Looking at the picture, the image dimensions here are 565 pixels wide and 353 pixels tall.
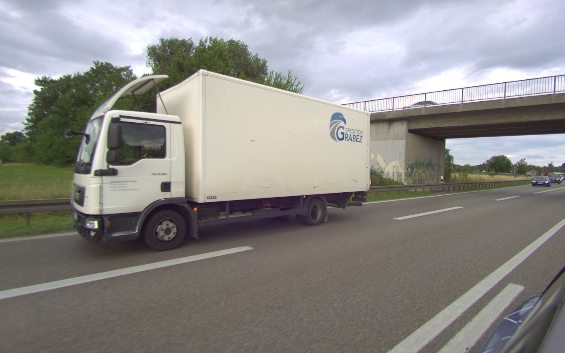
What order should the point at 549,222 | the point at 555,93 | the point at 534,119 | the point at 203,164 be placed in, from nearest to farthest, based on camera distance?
the point at 203,164 < the point at 549,222 < the point at 555,93 < the point at 534,119

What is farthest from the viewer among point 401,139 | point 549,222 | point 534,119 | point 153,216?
point 401,139

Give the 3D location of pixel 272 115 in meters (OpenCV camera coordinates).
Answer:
(-0.14, -1.30, 6.89)

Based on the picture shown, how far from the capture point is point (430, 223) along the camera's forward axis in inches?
337

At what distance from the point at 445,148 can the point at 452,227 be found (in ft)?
82.4

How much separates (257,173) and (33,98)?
220 feet

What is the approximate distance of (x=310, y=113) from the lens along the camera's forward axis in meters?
7.73

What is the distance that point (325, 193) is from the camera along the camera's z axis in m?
8.44

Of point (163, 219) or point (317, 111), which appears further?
point (317, 111)

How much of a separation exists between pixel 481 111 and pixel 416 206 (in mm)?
13356

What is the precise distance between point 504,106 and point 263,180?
820 inches

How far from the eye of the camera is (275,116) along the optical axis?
22.8 ft

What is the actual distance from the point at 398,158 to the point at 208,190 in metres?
21.9

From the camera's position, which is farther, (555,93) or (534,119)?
(534,119)

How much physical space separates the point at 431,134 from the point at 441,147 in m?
1.97

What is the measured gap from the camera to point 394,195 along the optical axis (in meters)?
17.7

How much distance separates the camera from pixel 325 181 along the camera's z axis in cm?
820

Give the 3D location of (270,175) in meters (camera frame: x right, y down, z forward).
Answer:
(-0.18, 0.05, 6.88)

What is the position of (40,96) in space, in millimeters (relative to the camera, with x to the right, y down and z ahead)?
(-44798, -13849, 54913)

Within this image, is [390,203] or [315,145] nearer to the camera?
[315,145]

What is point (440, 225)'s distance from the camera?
27.5ft

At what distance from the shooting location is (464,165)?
38.2 metres

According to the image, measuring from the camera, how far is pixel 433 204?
13644 mm
